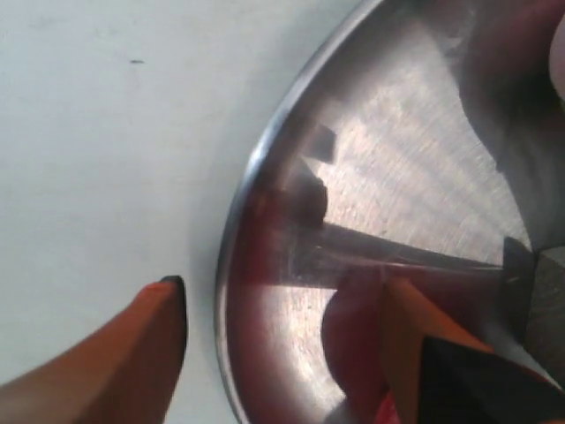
distance camera to the surface at (x=470, y=192): 17.2 centimeters.
viewer distance to the surface at (x=16, y=350): 15.5 centimeters.
distance from camera to the surface at (x=474, y=35): 15.0 centimeters.
sensor-to-surface at (x=543, y=147) distance: 17.1 centimeters.
distance camera to the surface at (x=492, y=140): 16.6 centimeters.
